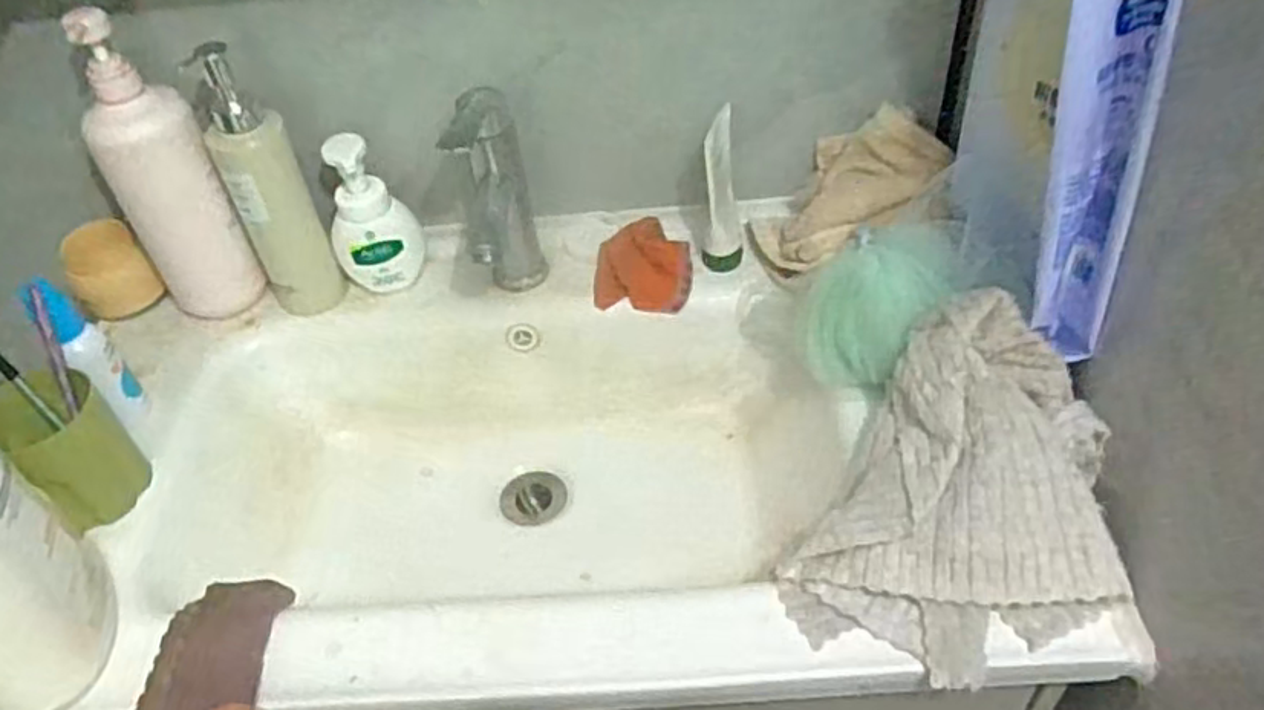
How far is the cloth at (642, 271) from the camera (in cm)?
83.1
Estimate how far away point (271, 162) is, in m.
0.738
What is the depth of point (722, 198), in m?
0.755
